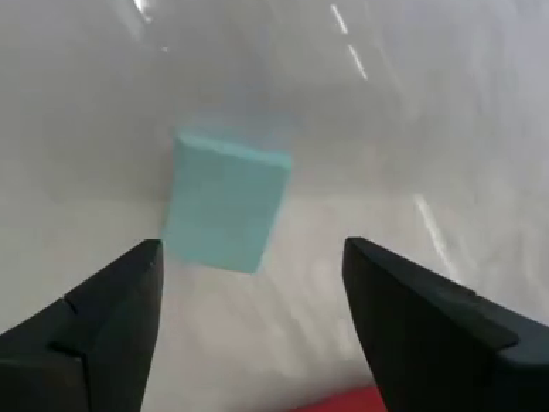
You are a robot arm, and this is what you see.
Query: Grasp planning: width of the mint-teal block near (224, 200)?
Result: 30 mm
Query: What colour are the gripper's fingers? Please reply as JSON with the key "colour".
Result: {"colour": "black"}
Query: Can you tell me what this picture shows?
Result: A pale teal block sits on a light, shiny surface in front of two black gripper fingers, with a bit of something red at the bottom edge.
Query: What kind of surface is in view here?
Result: It is a light greyish, shiny surface with a few bright reflections.
